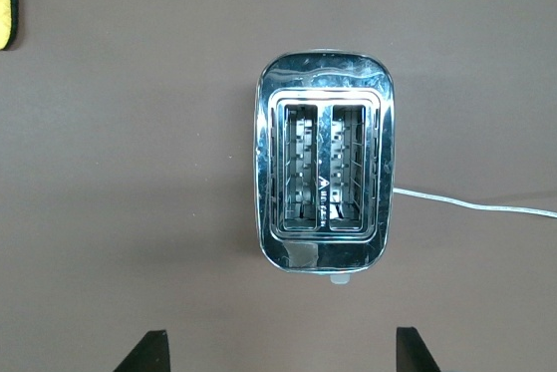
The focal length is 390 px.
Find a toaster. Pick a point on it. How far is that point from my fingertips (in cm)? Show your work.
Where the fingertips would meet: pixel (283, 335), depth ≈ 16.4 cm
Toaster: pixel (326, 158), depth ≈ 42.5 cm
Forward = object depth - fingertip depth = 42.5 - 16.4 = 26.1 cm
Right of the fingertips ≈ 3.0 cm
Down from the fingertips ≈ -10.0 cm
Straight-line distance = √(forward² + right² + down²) = √(26.1² + 3.0² + (-10.0)²) = 28.1 cm
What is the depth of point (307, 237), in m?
0.445
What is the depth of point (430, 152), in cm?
60.5
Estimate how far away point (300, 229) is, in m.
0.451
